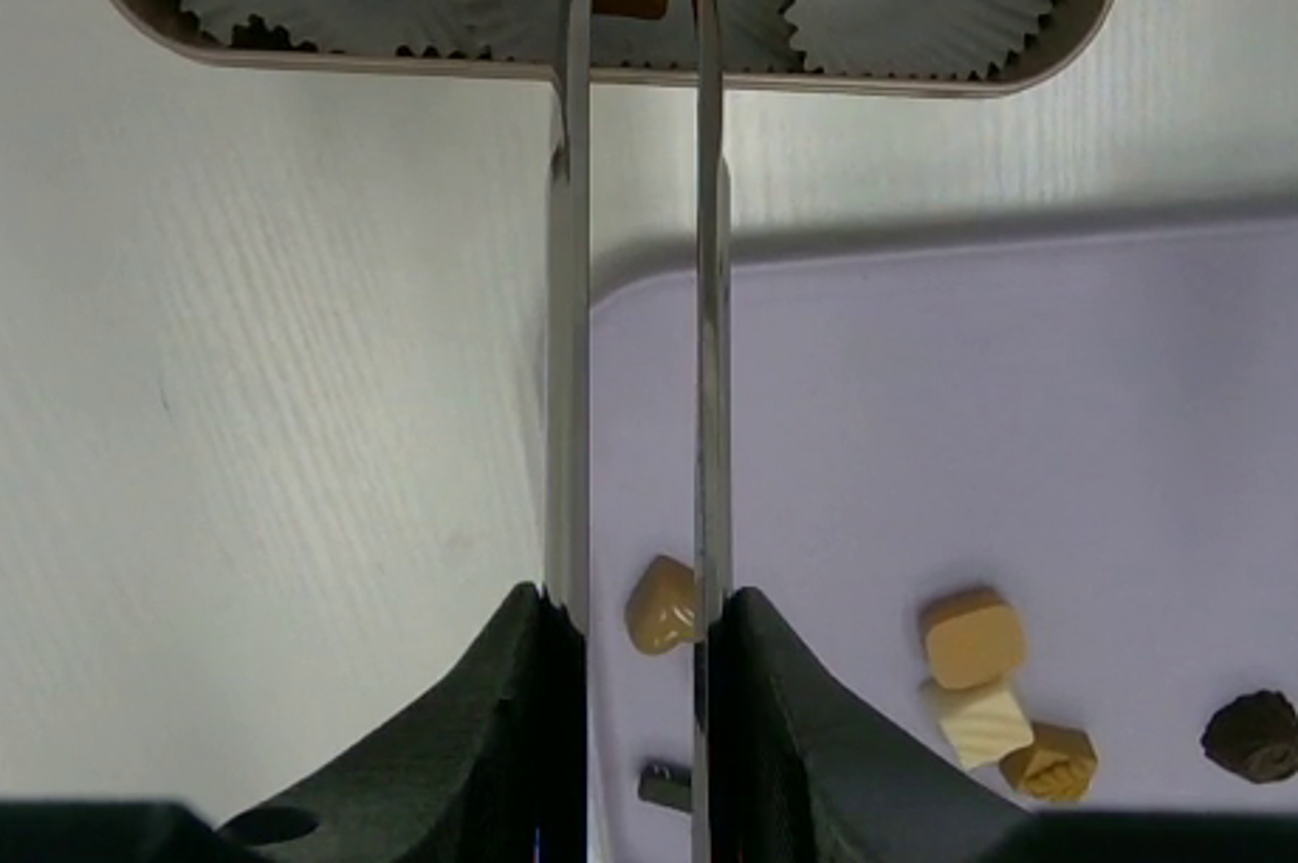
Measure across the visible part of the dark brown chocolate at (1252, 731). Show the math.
True span ≈ 2.7 cm
Edges: (1252, 695), (1252, 782)
Span in the image = 782 − 695 = 87 px
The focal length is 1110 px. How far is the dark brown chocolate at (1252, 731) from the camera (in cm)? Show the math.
Depth = focal length × true span / span in the image = 1110 × 2.7 / 87 = 34.4 cm
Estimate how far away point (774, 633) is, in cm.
12.4
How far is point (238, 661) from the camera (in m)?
0.323
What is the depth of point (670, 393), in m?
0.289
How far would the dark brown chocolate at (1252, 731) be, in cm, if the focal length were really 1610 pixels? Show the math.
Depth = focal length × true span / span in the image = 1610 × 2.7 / 87 = 50.0 cm
